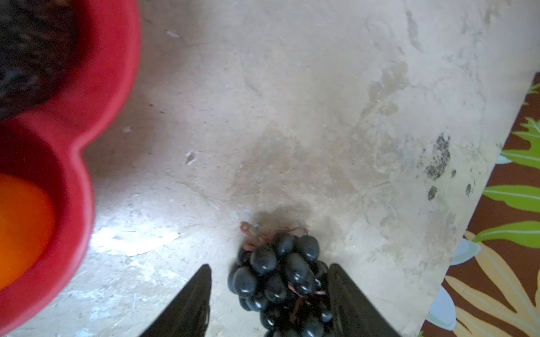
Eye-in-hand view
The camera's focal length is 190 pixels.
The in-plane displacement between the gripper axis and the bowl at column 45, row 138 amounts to 4.0 in to the left and 2.3 in up.
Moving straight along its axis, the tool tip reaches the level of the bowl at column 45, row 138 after 0.9 in.
